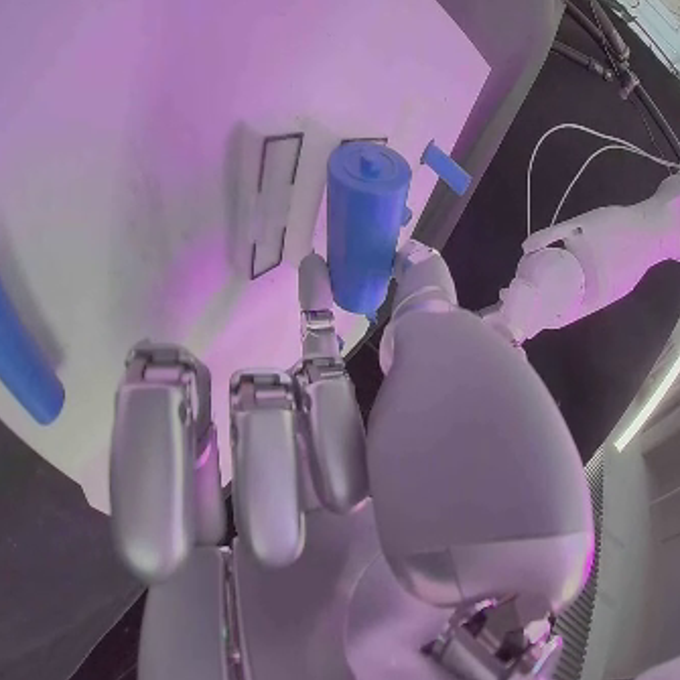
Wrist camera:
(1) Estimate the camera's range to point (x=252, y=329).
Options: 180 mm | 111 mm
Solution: 180 mm
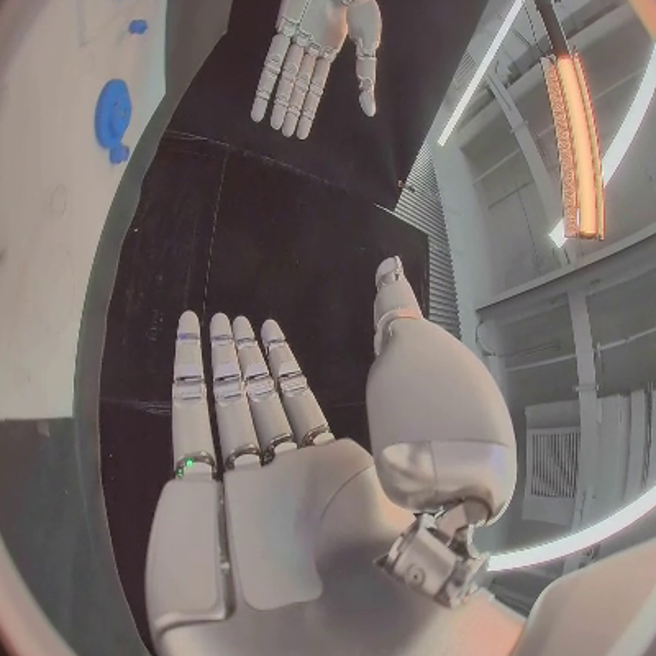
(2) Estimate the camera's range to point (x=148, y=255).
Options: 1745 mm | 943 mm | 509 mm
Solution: 509 mm
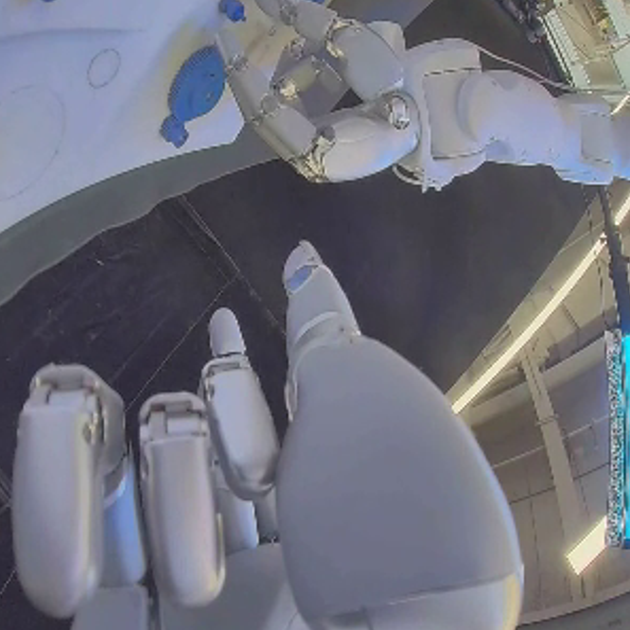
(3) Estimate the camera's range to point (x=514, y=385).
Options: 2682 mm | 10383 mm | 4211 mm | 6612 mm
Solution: 2682 mm
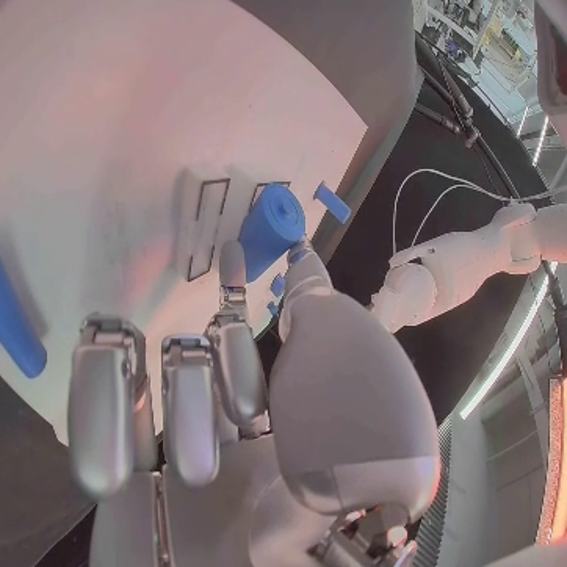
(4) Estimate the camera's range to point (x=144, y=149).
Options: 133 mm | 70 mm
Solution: 70 mm
